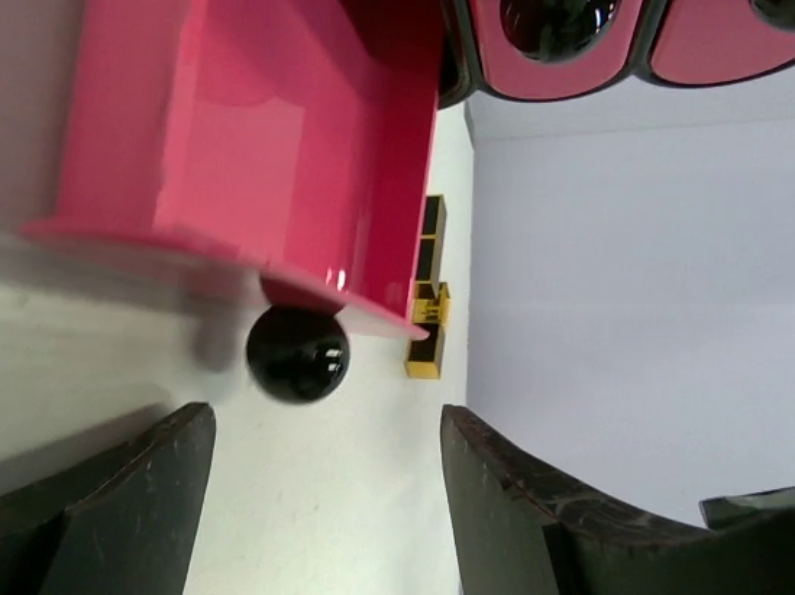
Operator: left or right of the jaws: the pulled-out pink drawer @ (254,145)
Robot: left
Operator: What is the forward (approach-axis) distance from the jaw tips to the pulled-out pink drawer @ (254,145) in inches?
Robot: approximately 2.7 in
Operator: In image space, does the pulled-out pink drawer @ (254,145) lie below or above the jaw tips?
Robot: above
